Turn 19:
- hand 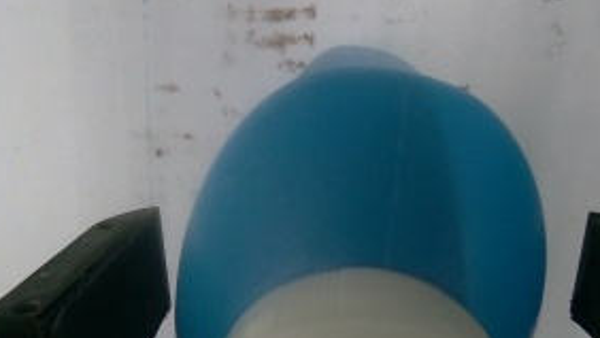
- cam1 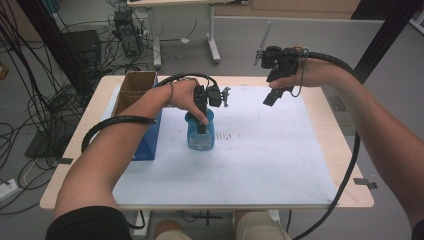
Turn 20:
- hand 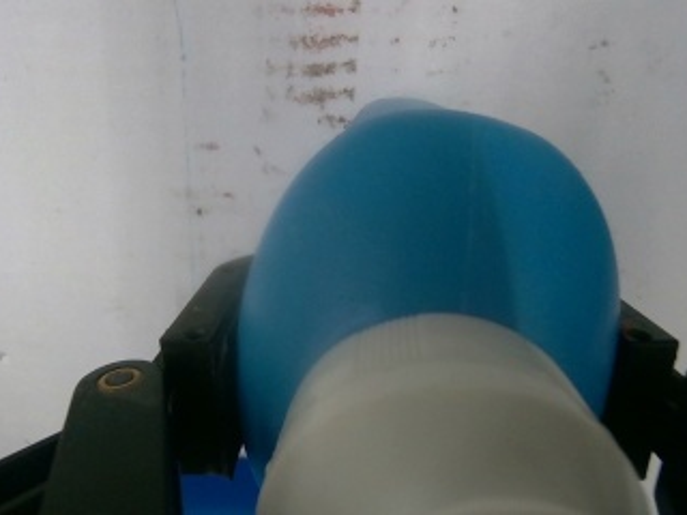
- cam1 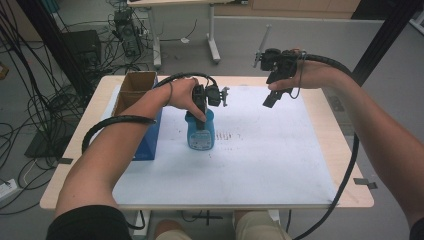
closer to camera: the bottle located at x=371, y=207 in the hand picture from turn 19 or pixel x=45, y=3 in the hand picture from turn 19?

the bottle located at x=371, y=207 in the hand picture from turn 19

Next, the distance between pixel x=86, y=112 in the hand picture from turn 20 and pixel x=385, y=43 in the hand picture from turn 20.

about 13.9 cm

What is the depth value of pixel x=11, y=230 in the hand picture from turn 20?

about 23.3 cm

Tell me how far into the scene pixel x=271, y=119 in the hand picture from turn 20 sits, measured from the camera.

about 21.1 cm

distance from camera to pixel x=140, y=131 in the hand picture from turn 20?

about 21.5 cm

